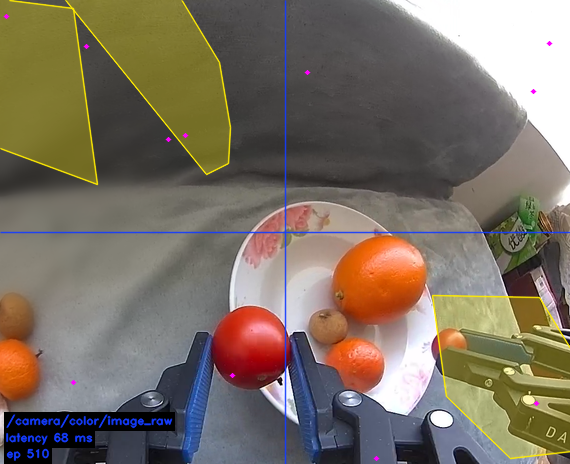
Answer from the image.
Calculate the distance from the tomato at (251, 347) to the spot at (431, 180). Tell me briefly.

Looks like 0.372 meters.

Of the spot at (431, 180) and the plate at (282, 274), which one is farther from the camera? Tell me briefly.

The farther one is the spot at (431, 180).

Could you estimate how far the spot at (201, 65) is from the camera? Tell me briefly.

Approximately 0.178 meters.

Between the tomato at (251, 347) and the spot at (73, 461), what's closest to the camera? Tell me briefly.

The spot at (73, 461) is in front.

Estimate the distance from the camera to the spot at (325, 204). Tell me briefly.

Approximately 0.249 meters.

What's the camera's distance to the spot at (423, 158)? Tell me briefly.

About 0.338 meters from the camera.

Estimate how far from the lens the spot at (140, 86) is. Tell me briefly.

Roughly 0.174 meters from the viewpoint.

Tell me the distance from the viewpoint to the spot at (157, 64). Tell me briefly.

Estimated at 0.165 meters.

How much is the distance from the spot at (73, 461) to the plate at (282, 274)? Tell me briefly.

0.186 meters or so.

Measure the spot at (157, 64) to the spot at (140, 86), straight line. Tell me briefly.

Approximately 0.020 meters.

